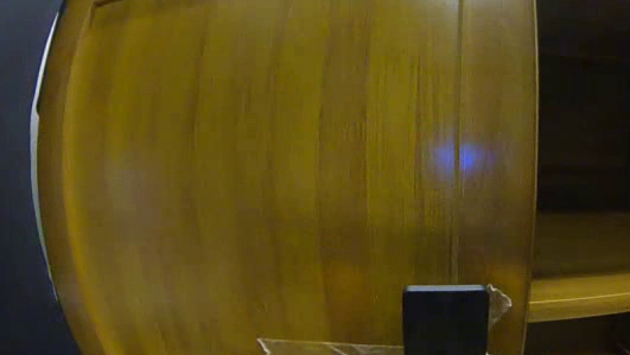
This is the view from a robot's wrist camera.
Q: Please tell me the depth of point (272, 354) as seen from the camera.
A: Roughly 16.3 cm.
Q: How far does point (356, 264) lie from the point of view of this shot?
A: Point (356, 264) sits about 15.0 cm away.
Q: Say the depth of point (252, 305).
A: About 16.3 cm from the camera.
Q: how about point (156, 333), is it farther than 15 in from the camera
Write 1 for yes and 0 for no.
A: 0
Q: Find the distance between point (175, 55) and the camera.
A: Around 16.6 cm.
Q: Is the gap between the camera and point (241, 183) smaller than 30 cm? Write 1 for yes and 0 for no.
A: 1
